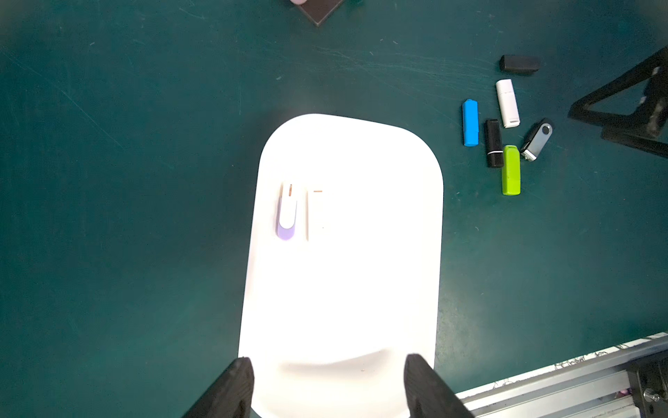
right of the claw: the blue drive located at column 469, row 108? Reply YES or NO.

YES

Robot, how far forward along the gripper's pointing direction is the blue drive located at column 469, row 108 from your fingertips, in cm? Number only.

24.9

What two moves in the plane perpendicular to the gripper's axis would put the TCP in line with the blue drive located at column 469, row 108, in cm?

right by 17.0, up by 7.2

